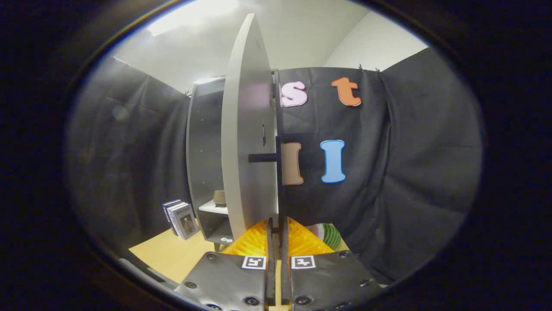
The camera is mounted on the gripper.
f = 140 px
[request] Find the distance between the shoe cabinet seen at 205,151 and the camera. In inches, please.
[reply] 23.4 in.
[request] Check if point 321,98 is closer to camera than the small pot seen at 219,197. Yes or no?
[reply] No.
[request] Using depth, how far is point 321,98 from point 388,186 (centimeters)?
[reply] 77.9 cm.
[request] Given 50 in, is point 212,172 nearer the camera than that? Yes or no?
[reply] Yes.
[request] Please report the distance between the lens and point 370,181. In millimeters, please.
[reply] 774 mm.
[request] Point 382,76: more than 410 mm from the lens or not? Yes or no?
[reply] Yes.
